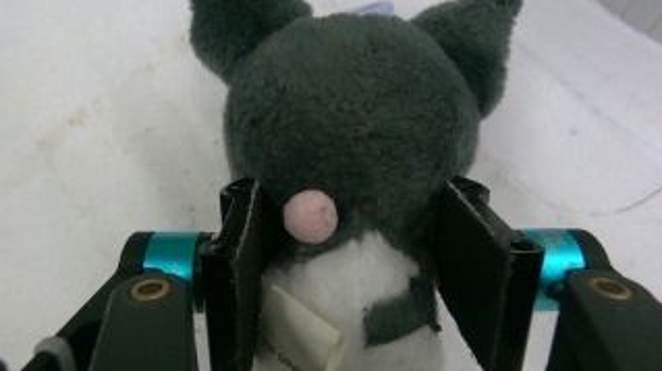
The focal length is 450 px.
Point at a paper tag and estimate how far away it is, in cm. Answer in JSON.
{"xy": [299, 355], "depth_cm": 8.3}
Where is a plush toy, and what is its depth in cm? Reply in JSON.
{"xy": [351, 133], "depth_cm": 8.6}
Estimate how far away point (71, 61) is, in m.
0.186
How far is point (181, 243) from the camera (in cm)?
8.4
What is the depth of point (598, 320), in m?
0.061
